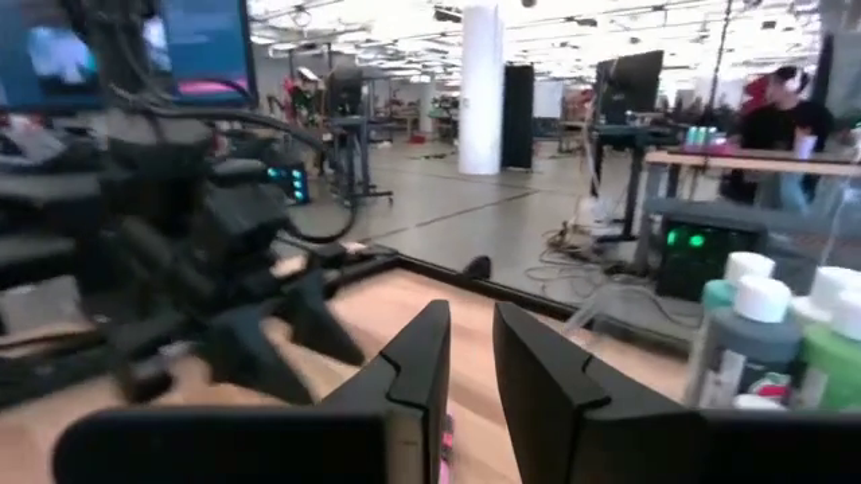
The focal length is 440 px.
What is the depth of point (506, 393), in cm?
9.2
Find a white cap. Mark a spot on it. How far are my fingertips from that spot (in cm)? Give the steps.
Where the fingertips would meet: at (473, 318), depth ≈ 10.9 cm
White cap: at (763, 296), depth ≈ 26.5 cm
Forward = object depth − fingertip depth = 26.5 − 10.9 = 15.6 cm
Right of the fingertips ≈ 19.2 cm
Down from the fingertips ≈ 1.4 cm
Distance = √(forward² + right² + down²) = √(15.6² + 19.2² + 1.4²) = 24.8 cm
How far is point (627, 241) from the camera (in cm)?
338.6
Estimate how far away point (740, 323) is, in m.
0.273
